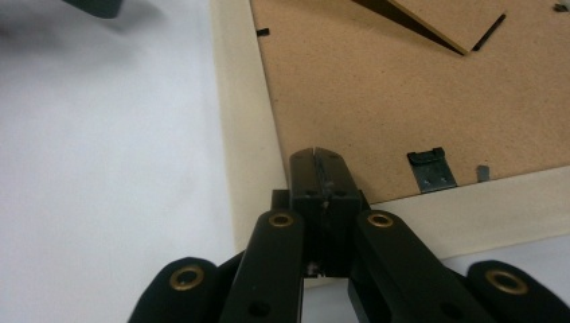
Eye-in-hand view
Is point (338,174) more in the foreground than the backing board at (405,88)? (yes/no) Yes
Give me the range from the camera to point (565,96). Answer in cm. The camera is 13.5 cm from point (565,96).
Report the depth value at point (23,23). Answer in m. The camera is 0.190 m from point (23,23).
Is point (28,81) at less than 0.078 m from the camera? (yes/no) No
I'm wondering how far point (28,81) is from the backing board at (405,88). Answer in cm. Roughly 21.2 cm in a straight line.
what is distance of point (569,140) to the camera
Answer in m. Maybe 0.119 m.
